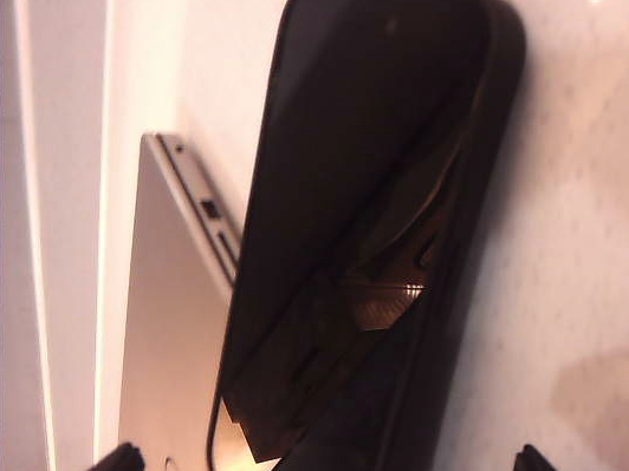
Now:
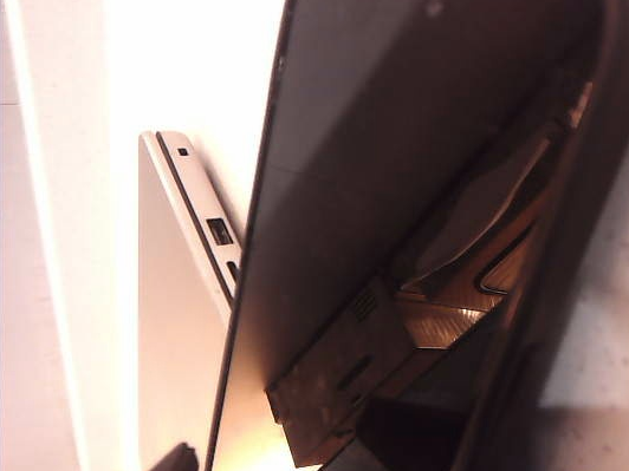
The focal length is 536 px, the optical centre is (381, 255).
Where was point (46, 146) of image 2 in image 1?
[41, 159]
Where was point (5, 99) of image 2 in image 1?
[5, 112]
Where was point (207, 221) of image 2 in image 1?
[201, 204]
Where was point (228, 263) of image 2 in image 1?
[220, 236]
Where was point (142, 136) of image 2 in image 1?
[144, 137]
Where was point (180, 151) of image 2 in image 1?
[177, 149]
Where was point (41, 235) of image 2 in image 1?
[30, 244]
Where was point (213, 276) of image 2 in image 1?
[207, 245]
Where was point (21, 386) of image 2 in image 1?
out of view
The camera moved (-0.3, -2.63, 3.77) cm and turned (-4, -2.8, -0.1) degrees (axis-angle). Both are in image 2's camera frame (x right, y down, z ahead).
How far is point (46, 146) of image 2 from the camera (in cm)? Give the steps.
In image 1: (41, 159)
Lens distortion: small
Corrected for the turn = (41, 159) rotated by (4, 2.8, 0.1) degrees = (72, 123)
Shift in x = 72 − 46 = 26 px
Pixels from centre = 72 − 381 = -309 px
Depth = (focal length × move right − pixels from centre × move ahead) ÷ shift = (536 × (-0.3) − (-309) × 3.77) ÷ 26 = (-160.8 − (-1164.93)) ÷ 26 = 1004.13 ÷ 26 = 38.6 cm
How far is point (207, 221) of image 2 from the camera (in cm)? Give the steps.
In image 1: (201, 204)
Lens distortion: small
Corrected for the turn = (201, 204) rotated by (4, 2.8, 0.1) degrees = (228, 167)
Shift in y = 167 − 221 = -54 px
Pixels from centre = 167 − 255 = -88 px
Depth = (focal length × move down − pixels from centre × move ahead) ÷ shift = (536 × (-2.63) − (-88) × 3.77) ÷ (-54) = (-1409.68 − (-331.76)) ÷ (-54) = -1077.92 ÷ (-54) = 20.0 cm
